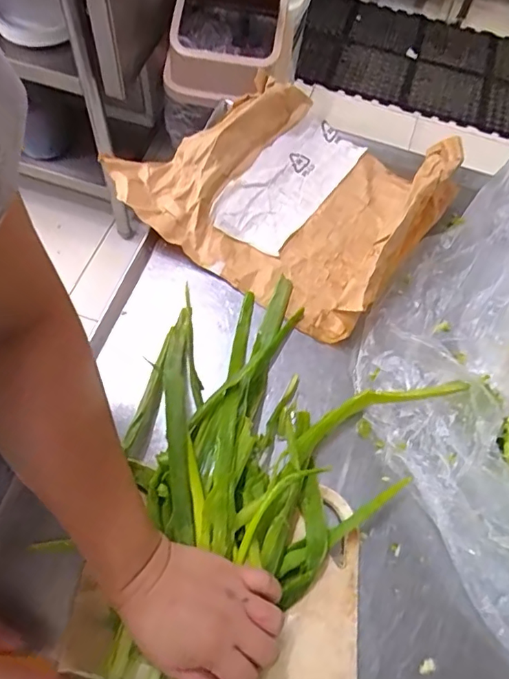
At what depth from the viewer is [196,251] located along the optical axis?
57.2 centimetres

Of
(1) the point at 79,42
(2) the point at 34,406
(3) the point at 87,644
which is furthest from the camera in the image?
(1) the point at 79,42

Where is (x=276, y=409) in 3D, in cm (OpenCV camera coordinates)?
(2.2, 6.8, 49.0)

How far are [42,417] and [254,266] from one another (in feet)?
1.04

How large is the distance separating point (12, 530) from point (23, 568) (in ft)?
0.14

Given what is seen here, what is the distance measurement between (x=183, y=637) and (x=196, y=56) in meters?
1.07

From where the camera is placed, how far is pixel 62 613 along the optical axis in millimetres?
523

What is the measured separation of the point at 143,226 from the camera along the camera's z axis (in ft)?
4.96

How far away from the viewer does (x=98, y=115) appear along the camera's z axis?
117.3 centimetres

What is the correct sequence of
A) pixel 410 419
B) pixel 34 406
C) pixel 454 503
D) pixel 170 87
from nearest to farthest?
1. pixel 34 406
2. pixel 454 503
3. pixel 410 419
4. pixel 170 87

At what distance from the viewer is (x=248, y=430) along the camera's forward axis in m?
0.44

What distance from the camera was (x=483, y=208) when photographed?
58.6 centimetres

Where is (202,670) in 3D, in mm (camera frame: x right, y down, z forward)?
(-37, 234, 351)

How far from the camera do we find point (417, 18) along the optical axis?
2321 mm

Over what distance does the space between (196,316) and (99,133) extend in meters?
0.86

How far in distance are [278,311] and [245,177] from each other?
17.8 centimetres

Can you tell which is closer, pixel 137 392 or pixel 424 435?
pixel 424 435

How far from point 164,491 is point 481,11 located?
225.3cm

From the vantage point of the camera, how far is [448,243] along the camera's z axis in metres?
0.56

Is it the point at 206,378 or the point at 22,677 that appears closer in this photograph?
the point at 22,677

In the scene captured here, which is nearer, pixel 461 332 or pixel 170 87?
pixel 461 332

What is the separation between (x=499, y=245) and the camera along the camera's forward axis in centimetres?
52.4

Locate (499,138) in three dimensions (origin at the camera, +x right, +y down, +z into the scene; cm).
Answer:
(87.3, -71.6, 185.4)
